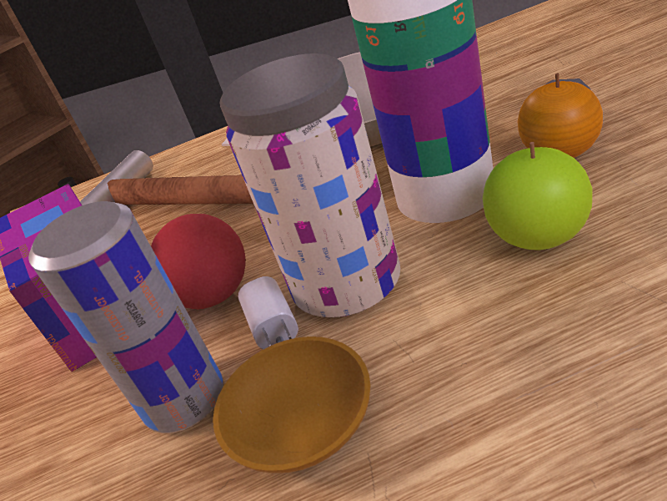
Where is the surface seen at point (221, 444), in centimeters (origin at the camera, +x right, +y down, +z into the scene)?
(-5.8, 10.0, 32.4)

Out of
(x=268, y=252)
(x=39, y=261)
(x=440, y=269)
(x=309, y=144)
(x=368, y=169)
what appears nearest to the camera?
(x=39, y=261)

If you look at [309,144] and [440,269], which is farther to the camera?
[440,269]

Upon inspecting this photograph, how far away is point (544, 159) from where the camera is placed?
37.8cm

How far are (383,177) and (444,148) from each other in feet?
0.367

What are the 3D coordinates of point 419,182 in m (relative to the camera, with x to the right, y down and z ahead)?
(0.061, -0.048, 0.441)

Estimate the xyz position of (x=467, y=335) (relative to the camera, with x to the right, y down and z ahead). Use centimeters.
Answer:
(7.8, 4.9, 36.7)

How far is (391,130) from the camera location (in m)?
0.426

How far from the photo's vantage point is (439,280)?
0.410m

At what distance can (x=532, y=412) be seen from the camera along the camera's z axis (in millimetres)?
316

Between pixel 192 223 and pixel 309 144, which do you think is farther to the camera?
pixel 192 223

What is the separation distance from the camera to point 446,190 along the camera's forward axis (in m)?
0.440

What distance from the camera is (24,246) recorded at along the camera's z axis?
0.428 meters

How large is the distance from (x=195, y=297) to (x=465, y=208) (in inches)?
7.85

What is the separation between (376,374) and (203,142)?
404 millimetres

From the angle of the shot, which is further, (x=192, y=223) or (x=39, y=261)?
(x=192, y=223)

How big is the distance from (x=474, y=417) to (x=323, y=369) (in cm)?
9.0

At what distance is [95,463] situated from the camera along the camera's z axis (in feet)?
1.198

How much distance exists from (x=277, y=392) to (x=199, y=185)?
0.248 m

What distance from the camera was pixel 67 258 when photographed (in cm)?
28.8

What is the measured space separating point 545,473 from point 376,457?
82 mm

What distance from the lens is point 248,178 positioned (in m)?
0.353

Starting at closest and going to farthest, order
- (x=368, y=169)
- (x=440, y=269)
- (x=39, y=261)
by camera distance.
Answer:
(x=39, y=261), (x=368, y=169), (x=440, y=269)
